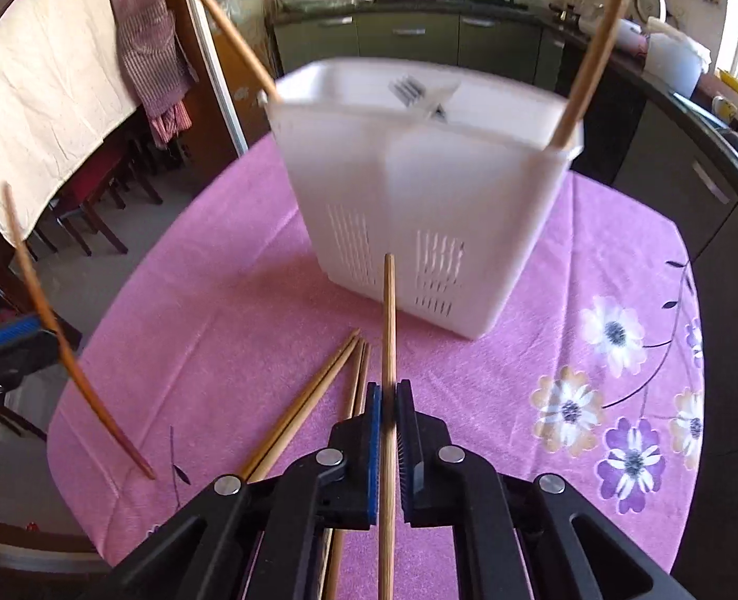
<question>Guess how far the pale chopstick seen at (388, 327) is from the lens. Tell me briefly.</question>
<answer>It's 5 in away.</answer>
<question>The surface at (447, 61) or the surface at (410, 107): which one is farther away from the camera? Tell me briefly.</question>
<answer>The more distant is the surface at (447, 61).</answer>
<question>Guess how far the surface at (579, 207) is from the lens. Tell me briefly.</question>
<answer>Maybe 11 in.</answer>
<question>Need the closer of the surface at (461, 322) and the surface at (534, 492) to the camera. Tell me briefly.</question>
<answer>the surface at (534, 492)</answer>
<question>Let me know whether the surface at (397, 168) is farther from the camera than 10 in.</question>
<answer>No</answer>
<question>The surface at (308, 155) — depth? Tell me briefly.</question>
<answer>The surface at (308, 155) sits about 6 in away.</answer>
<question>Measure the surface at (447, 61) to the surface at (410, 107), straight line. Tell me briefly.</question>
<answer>~61 in</answer>
